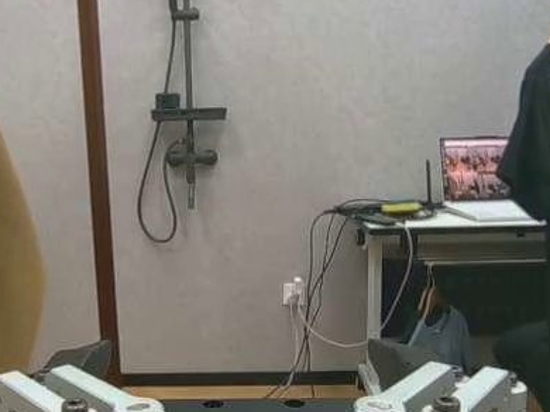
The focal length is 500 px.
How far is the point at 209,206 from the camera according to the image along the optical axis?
5.894 ft

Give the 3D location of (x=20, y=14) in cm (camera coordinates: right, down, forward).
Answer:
(-90.0, -68.3, 164.4)

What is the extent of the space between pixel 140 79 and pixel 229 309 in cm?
90.3

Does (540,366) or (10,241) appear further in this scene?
(540,366)

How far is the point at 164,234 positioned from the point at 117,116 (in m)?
0.462

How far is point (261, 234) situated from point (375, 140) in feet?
1.733

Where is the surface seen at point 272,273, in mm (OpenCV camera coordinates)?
(-13, 249, 1849)

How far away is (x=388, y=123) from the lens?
184.0 cm

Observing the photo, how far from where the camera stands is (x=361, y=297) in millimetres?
1895

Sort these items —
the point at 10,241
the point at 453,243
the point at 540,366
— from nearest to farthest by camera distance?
the point at 10,241, the point at 540,366, the point at 453,243

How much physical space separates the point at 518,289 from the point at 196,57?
129.9 centimetres

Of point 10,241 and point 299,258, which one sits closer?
point 10,241

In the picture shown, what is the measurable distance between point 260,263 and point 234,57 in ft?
2.450

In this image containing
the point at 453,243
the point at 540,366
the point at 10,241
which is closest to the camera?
the point at 10,241

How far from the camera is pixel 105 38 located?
5.545ft

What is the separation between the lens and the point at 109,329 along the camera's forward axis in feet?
3.887

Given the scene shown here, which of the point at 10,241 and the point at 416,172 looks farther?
the point at 416,172

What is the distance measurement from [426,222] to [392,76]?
58.3 cm

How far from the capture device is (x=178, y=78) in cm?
173.4

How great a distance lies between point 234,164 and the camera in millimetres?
1792

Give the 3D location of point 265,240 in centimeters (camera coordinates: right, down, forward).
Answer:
(-3.9, 12.8, 183.3)

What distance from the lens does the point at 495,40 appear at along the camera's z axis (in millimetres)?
1856

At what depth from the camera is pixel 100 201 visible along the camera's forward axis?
3.867 feet
